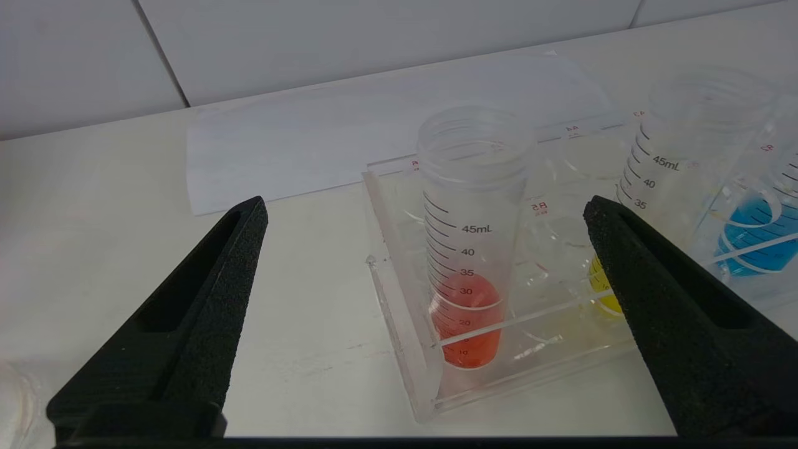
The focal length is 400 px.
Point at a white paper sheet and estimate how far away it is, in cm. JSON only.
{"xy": [289, 145], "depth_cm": 27.9}
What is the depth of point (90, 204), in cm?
25.2
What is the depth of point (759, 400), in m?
0.060
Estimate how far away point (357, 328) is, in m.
0.202
